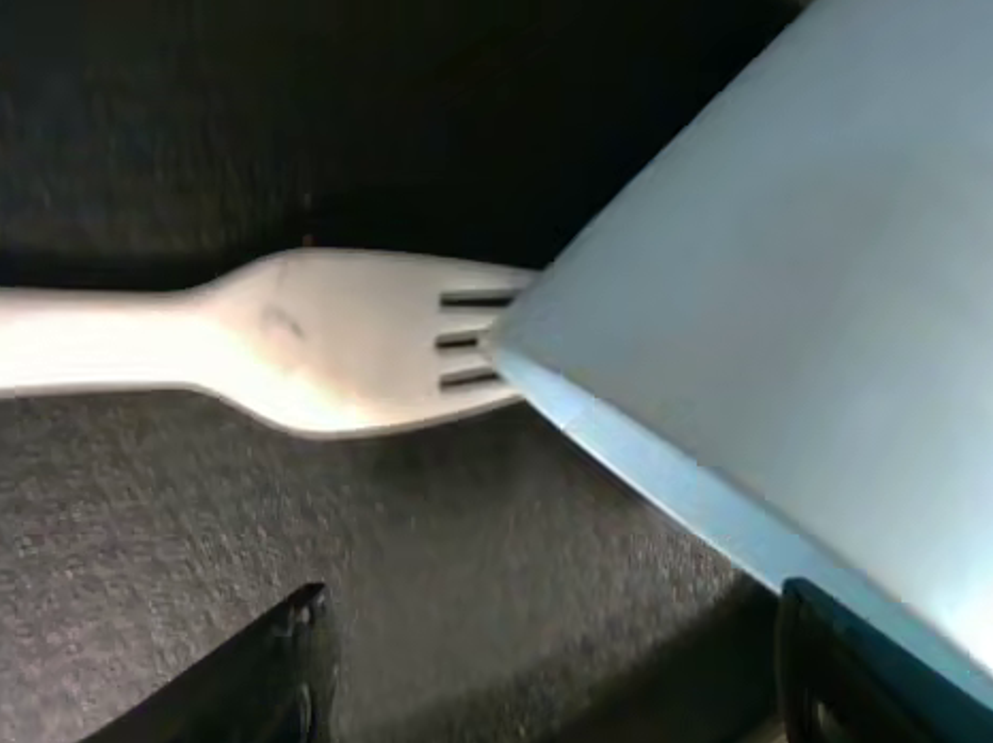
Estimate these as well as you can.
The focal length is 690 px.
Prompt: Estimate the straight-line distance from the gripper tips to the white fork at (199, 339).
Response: 6.3 cm

